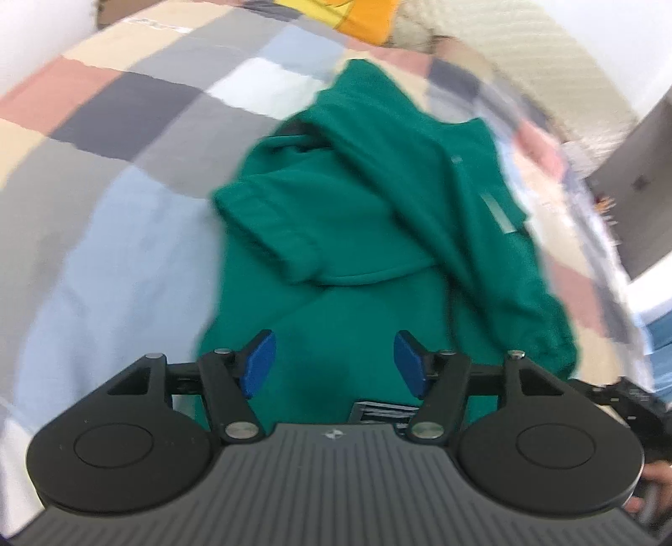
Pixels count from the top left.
Question: Would pixel (82, 317) be farther from the viewpoint than the green sweatshirt at pixel (370, 219)?
Answer: No

Question: Would pixel (280, 476) be farther from the viewpoint than the patchwork bedspread at pixel (126, 210)?
Answer: No

Question: Would pixel (160, 79) be farther from the viewpoint than pixel (243, 81)?
Answer: No

Question: Estimate the real-world distance between the green sweatshirt at pixel (370, 219) and the patchwork bedspread at pixel (126, 210). (Unit: cm) Digits only.
Answer: 24.3

Question: How far into the scene is pixel (389, 191), counting from the camera? (Unit: cm) Digits only.
Answer: 32.2

